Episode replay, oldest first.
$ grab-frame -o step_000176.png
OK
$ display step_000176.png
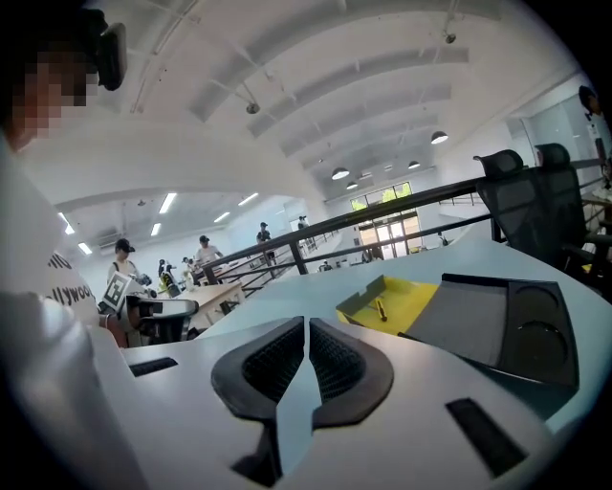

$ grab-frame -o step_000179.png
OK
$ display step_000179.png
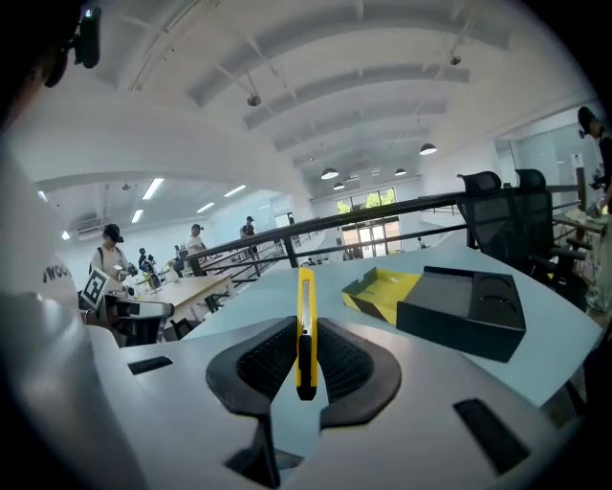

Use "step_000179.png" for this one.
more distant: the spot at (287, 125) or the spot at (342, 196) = spot at (342, 196)
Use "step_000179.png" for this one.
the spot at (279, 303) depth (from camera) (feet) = 2
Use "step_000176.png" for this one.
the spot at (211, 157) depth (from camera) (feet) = 7
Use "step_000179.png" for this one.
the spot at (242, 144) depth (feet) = 9
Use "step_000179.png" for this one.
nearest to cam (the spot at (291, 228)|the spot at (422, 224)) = spot at (291, 228)
